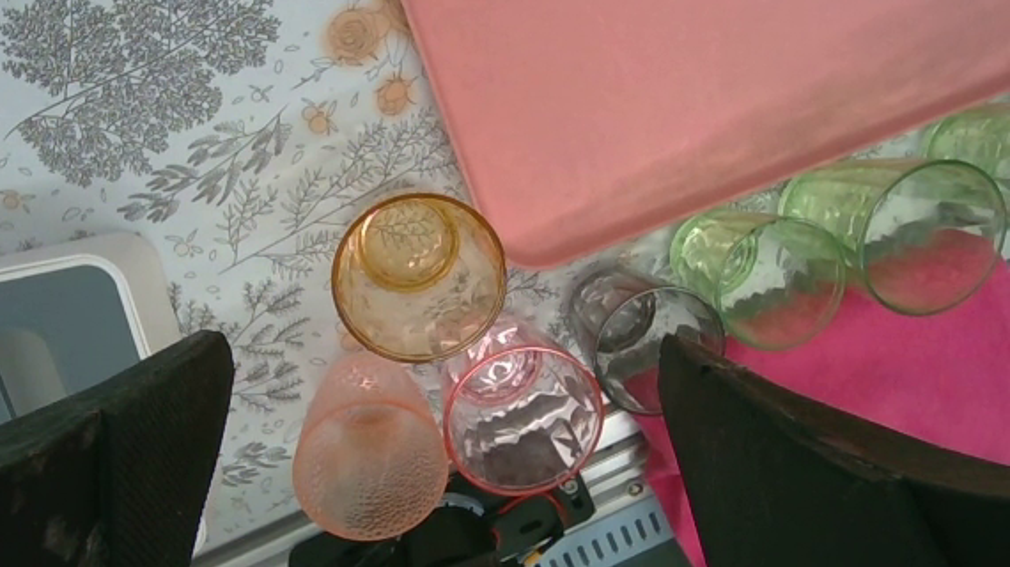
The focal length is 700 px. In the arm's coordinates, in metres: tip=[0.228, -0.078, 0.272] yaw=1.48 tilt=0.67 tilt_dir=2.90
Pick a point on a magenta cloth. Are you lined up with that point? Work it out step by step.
Magenta cloth: pixel (929, 378)
Going straight down, the gripper lands at: (391, 197)
Gap right in the image: about 0.337 m
Gap up in the image: about -0.115 m
Image right, in the arm's axes = (cos(yaw), sin(yaw)) = (cos(1.48), sin(1.48)) = (0.091, 0.996)
Image up, in the arm's axes = (-sin(yaw), cos(yaw)) = (-0.996, 0.091)
Move = gap right * image right + gap up * image up = 0.337 * (0.091, 0.996) + (-0.115) * (-0.996, 0.091) = (0.145, 0.325) m
New position = tip + move = (0.228, -0.078) + (0.145, 0.325) = (0.373, 0.247) m
Length of the move = sqrt(0.145^2 + 0.325^2) = 0.356 m
Lined up (within 0.02 m)? 0.356 >= 0.02, so no
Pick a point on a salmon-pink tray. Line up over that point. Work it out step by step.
Salmon-pink tray: pixel (665, 23)
Going straight down, the gripper lands at: (391, 197)
Gap right in the image: about 0.160 m
Gap up in the image: about 0.100 m
Image right, in the arm's axes = (cos(yaw), sin(yaw)) = (cos(1.48), sin(1.48)) = (0.091, 0.996)
Image up, in the arm's axes = (-sin(yaw), cos(yaw)) = (-0.996, 0.091)
Move = gap right * image right + gap up * image up = 0.160 * (0.091, 0.996) + 0.100 * (-0.996, 0.091) = (-0.085, 0.168) m
New position = tip + move = (0.228, -0.078) + (-0.085, 0.168) = (0.143, 0.090) m
Length of the move = sqrt((-0.085)^2 + 0.168^2) = 0.188 m
Lined up before the move (within 0.02 m)? 0.188 >= 0.02, so no
